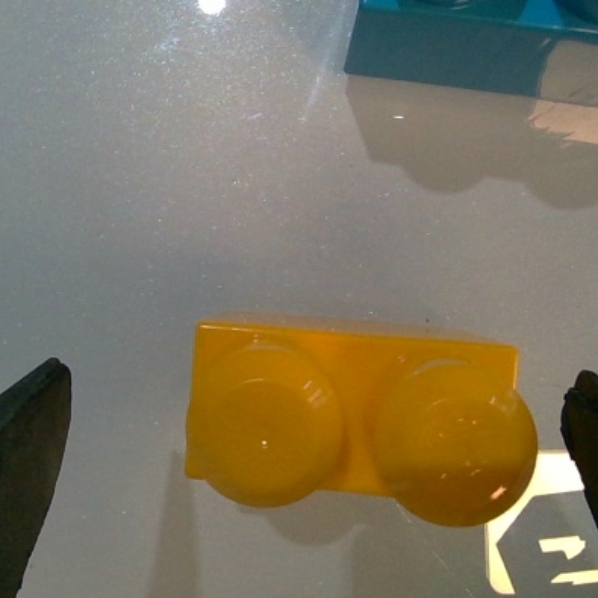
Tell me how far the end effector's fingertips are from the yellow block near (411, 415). 1.7 cm, roughly.
